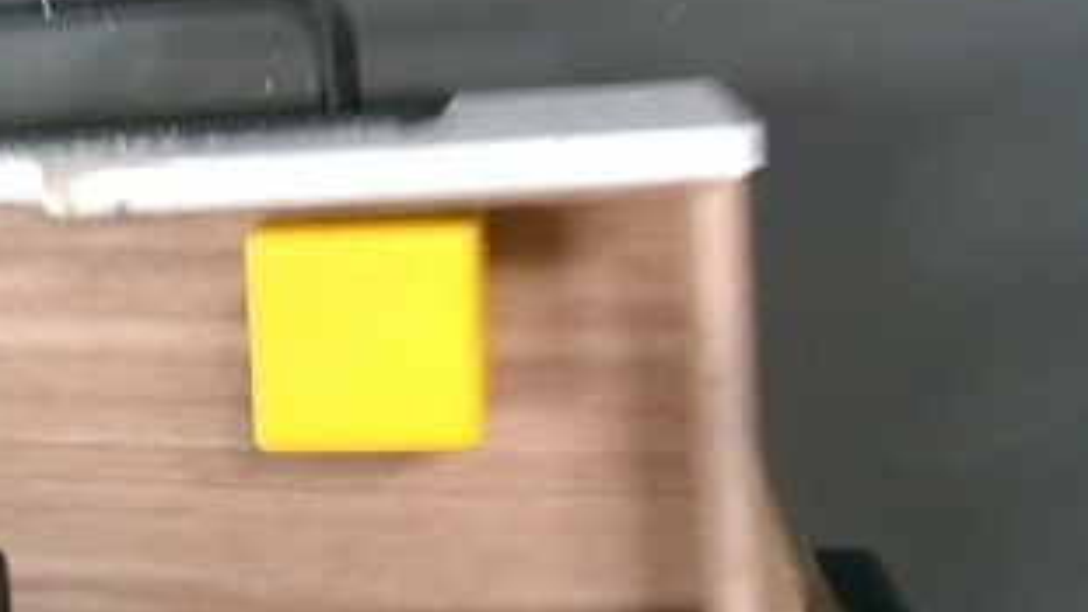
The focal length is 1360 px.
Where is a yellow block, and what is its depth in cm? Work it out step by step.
Position in the image: (365, 306)
Endpoints: (250, 333), (484, 333)
Size in the image = 484 - 250 = 234 px
True size ≈ 5.0 cm
Depth = focal length · true size / size in the image = 1360 · 5.0 / 234 = 29.1 cm
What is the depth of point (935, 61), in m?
0.439
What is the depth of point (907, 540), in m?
0.464
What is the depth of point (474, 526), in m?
0.331
